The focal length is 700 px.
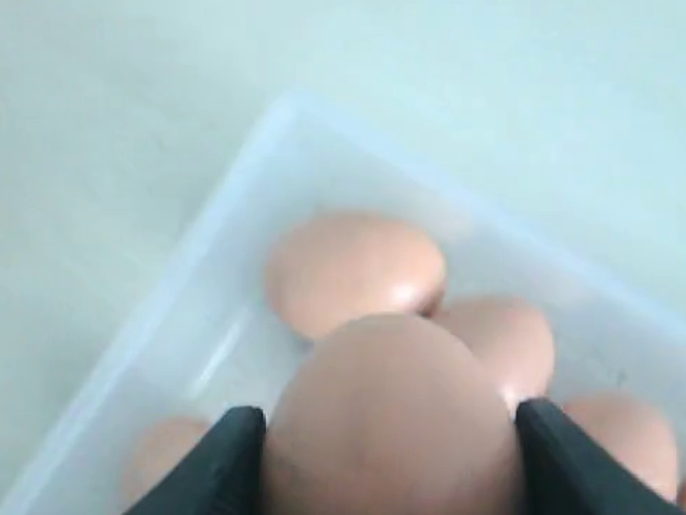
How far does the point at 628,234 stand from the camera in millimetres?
232

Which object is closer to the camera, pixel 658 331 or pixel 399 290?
pixel 399 290

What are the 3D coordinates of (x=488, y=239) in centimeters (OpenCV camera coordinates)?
(5.0, -0.6, 23.6)

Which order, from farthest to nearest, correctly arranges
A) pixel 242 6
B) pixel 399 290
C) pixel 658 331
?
pixel 242 6 > pixel 658 331 > pixel 399 290

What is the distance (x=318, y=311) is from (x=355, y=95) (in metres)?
0.089

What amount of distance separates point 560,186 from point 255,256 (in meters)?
0.108

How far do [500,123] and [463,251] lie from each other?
0.047 meters

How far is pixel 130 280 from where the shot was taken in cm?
24.6

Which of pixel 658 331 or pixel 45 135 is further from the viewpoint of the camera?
pixel 45 135

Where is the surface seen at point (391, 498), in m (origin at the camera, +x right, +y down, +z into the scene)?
(0.006, 0.031, 0.089)

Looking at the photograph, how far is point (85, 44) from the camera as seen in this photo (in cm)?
26.0

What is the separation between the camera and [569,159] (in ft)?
0.782

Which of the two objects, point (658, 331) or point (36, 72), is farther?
point (36, 72)

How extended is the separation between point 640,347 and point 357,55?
5.50 inches

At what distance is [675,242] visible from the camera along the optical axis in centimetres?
23.0

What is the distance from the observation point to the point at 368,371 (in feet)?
0.322

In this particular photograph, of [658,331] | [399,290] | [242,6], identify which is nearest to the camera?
[399,290]

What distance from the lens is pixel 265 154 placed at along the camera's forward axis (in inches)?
9.80

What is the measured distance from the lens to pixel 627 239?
0.761 feet

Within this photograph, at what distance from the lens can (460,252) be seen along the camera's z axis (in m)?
0.236

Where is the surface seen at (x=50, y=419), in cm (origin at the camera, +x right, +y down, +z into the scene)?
(-9.8, 5.4, 24.0)

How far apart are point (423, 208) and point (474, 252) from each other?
23mm

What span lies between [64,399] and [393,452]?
182mm
